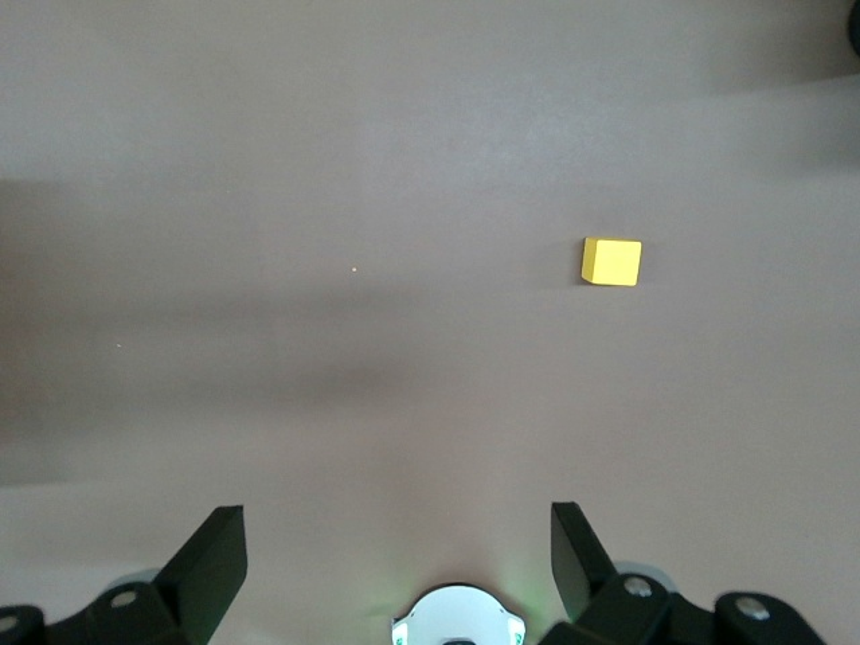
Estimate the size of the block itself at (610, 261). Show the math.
True size ~ 5.9 cm
Endpoints: (584, 260), (639, 263)
Apparent size = sqrt((639 - 584)**2 + (263 - 260)**2) = 55 px
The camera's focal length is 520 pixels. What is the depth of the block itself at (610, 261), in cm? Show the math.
Depth = focal length * true size / apparent size = 520 * 5.9 / 55 = 55.8 cm
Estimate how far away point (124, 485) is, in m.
0.698
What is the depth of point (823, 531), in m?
0.697
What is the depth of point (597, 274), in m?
0.577
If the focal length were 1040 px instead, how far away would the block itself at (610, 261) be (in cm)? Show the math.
Depth = focal length * true size / apparent size = 1040 * 5.9 / 55 = 111.6 cm
